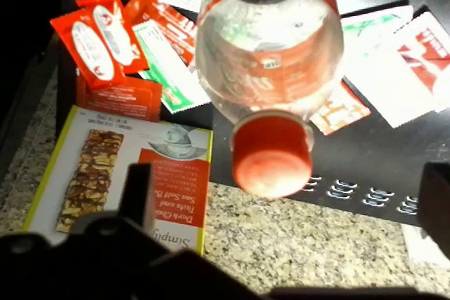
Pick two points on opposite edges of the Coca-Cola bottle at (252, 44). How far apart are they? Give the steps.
Physical size: about 7.4 cm
Edge pixels: (195, 44), (343, 44)
Apparent size = 343 - 195 = 148 px
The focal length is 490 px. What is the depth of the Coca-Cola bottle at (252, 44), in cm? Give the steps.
Depth = focal length * physical size / apparent size = 490 * 7.4 / 148 = 24.5 cm
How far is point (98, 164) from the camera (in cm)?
41.1
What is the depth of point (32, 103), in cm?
58.0
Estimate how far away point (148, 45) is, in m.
0.403
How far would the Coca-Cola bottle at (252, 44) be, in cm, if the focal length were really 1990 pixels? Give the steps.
Depth = focal length * physical size / apparent size = 1990 * 7.4 / 148 = 99.5 cm
